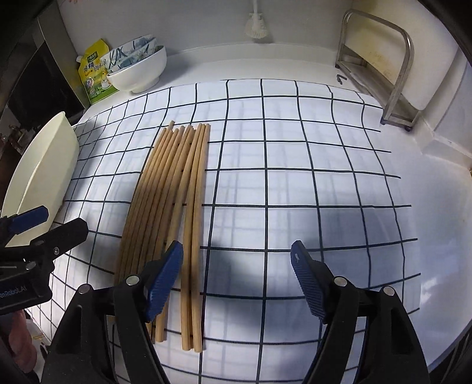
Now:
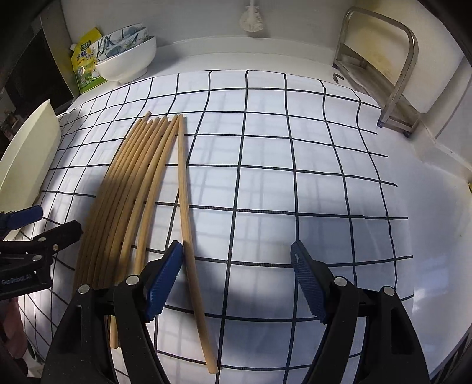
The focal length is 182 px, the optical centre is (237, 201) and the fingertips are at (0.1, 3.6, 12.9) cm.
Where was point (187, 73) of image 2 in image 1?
[204, 83]
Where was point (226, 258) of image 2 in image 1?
[263, 247]
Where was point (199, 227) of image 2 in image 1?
[236, 223]
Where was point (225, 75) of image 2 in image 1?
[241, 84]
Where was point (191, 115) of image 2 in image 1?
[215, 123]
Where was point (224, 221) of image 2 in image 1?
[258, 216]
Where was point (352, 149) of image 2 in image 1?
[359, 147]
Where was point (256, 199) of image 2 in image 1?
[283, 196]
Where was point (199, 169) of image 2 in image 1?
[231, 173]
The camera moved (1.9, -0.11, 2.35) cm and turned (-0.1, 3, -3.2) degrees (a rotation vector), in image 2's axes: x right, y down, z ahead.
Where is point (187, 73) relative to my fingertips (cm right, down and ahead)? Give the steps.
Same point in image 1: (204, 83)
Lens distortion: too large to triangulate
Depth ≈ 19.4 cm
Right of the camera ≈ -6.7 cm
Down from the camera ≈ -17.3 cm
From the fingertips = (right, down, depth) − fingertips = (-6.7, -17.3, 19.4) − (0.1, 3.6, 12.9) = (-6.8, -20.9, 6.5) cm
Between the fingers? no
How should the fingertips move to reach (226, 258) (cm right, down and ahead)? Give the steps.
Same point in image 1: (263, 247)
Lens distortion: small
Corrected for the turn = (263, 247) rotated by (0.1, -3, 3.2) degrees = (251, 248)
Shift in x = 251 − 226 = 25 px
Pixels from centre = 251 − 237 = 14 px
Depth = (focal length × move right − pixels from centre × move ahead) ÷ shift = (182 × 1.9 − 14 × 2.35) ÷ 25 = (345.8 − 32.9) ÷ 25 = 312.9 ÷ 25 = 12.5 cm
Right of the camera ≈ -0.7 cm
Down from the camera ≈ 4.1 cm
From the fingertips = (right, down, depth) − fingertips = (-0.7, 4.1, 12.5) − (0.1, 3.6, 12.9) = (-0.8, 0.5, -0.4) cm
Between the fingers? yes
